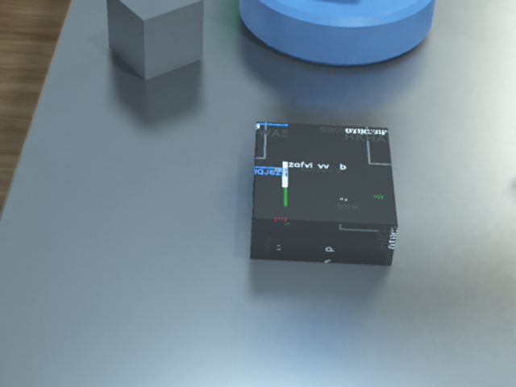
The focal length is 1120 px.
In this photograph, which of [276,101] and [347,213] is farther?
[276,101]

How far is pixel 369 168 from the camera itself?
0.582m

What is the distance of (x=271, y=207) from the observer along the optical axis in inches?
21.89

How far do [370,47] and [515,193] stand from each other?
5.43 inches

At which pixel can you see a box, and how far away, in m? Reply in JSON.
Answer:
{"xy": [322, 194], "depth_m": 0.565}

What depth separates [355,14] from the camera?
683 millimetres

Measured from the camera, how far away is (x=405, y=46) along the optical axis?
706 mm

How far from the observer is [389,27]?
2.254ft

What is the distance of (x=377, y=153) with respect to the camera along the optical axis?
0.592 m

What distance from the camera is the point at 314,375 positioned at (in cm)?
51.3

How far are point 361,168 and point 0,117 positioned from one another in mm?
1314

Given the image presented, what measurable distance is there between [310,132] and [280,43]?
0.116 metres

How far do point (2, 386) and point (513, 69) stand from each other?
0.381m

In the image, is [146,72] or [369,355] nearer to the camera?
[369,355]

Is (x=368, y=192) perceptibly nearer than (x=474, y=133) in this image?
Yes

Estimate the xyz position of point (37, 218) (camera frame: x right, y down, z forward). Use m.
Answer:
(-0.115, 0.013, 0.585)

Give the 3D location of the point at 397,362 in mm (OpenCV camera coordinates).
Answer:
(65, 79, 521)

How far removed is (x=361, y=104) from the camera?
67.2 centimetres
